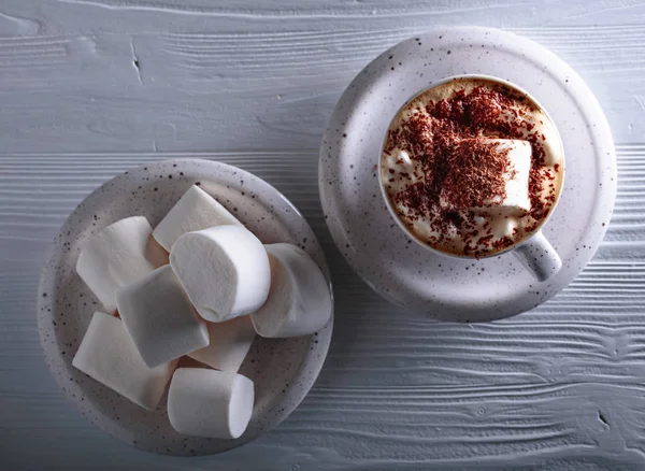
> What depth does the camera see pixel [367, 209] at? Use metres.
~0.496 m
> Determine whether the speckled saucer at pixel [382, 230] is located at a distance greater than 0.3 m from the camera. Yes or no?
Yes
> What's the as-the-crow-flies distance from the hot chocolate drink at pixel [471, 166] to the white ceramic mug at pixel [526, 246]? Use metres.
~0.043 m
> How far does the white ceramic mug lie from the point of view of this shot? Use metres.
~0.442 m
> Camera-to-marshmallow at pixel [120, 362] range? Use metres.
~0.479 m
